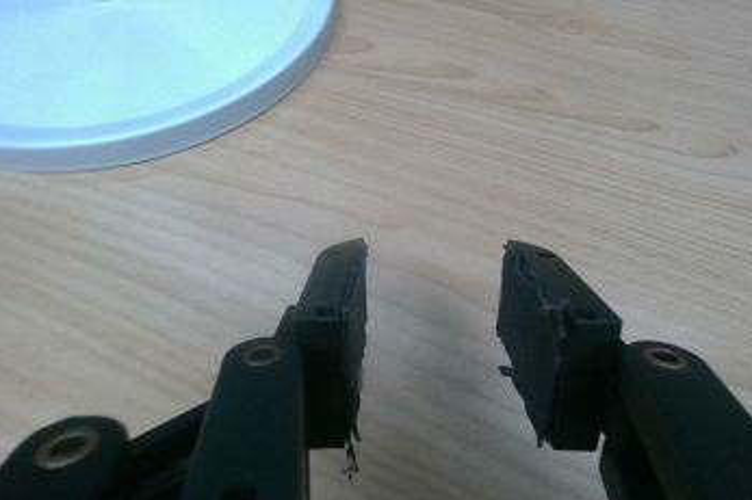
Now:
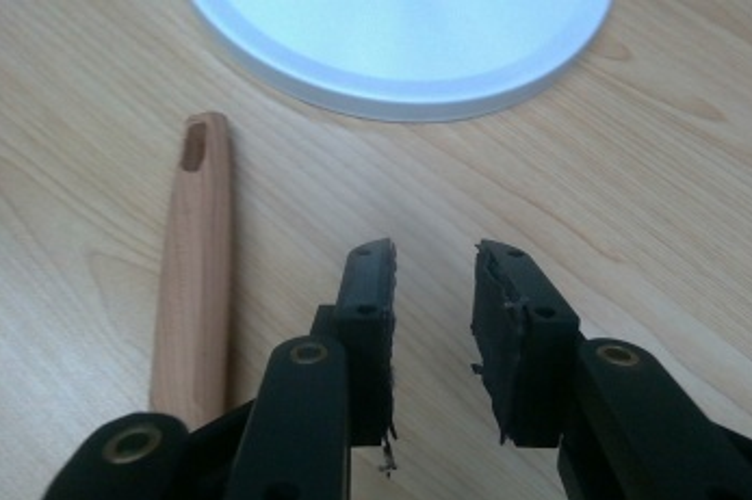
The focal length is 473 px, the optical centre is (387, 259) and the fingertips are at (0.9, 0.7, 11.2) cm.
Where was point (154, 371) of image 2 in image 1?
out of view
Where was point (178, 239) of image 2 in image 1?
out of view
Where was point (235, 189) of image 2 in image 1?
out of view
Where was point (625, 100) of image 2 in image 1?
[373, 83]
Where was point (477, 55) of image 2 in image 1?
[204, 77]
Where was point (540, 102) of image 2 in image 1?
[287, 106]
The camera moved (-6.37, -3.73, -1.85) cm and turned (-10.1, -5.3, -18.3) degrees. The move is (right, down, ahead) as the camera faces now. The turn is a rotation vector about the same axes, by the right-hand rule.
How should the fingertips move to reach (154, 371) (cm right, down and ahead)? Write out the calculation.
In image 1: out of view, so can't triangulate
Estimated depth ≈ 14.0 cm
Right of the camera = (x - centre x) · depth / focal length = (154 - 387) · 14.0 / 473 = -6.9 cm
Down from the camera = (y - centre y) · depth / focal length = (371 - 259) · 14.0 / 473 = 3.3 cm
From the fingertips = (right, down, depth) - fingertips = (-6.9, 3.3, 14.0) - (0.9, 0.7, 11.2) = (-7.8, 2.6, 2.8) cm
If I closed now, would that point be between the fingertips? no
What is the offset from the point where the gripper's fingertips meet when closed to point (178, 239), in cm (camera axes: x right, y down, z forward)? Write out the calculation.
In image 1: out of view, so can't triangulate
Estimated depth ≈ 15.3 cm
Right of the camera = (x - centre x) · depth / focal length = (178 - 387) · 15.3 / 473 = -6.8 cm
Down from the camera = (y - centre y) · depth / focal length = (239 - 259) · 15.3 / 473 = -0.6 cm
From the fingertips = (right, down, depth) - fingertips = (-6.8, -0.6, 15.3) - (0.9, 0.7, 11.2) = (-7.7, -1.3, 4.1) cm
If I closed now, would that point be between the fingertips? no
